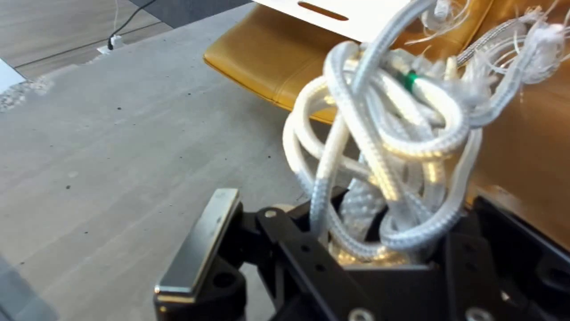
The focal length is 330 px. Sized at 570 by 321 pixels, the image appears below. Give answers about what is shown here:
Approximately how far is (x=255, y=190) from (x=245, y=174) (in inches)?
1.45

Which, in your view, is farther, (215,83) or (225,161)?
(215,83)

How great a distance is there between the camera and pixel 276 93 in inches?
21.33

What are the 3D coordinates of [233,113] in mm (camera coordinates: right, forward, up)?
(-103, 649, 95)

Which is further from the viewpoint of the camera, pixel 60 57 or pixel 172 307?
pixel 60 57

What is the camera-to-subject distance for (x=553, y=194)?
0.453m

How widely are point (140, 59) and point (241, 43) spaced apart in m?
0.276

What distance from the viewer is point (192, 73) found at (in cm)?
72.2

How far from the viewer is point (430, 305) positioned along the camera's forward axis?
85mm

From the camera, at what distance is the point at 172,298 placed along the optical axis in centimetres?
8.5

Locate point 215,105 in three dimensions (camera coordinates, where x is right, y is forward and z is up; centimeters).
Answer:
(-14.0, 65.8, 11.1)

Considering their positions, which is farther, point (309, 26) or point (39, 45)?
point (39, 45)

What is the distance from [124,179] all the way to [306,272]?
509 millimetres

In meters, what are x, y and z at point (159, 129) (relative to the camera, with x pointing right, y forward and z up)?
(-0.231, 0.601, 0.058)

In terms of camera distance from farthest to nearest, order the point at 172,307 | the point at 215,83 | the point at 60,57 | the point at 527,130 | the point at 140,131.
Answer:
the point at 60,57 > the point at 215,83 > the point at 140,131 > the point at 527,130 > the point at 172,307

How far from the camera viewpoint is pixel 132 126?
0.601 meters

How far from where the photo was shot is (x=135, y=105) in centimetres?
63.8

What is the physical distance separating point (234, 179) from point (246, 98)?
21.2 centimetres

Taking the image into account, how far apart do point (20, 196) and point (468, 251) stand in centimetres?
59.8

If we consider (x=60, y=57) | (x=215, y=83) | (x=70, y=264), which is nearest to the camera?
(x=70, y=264)

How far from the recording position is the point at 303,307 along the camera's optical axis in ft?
0.274

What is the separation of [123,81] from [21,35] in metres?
1.780

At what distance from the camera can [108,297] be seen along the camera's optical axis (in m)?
0.404
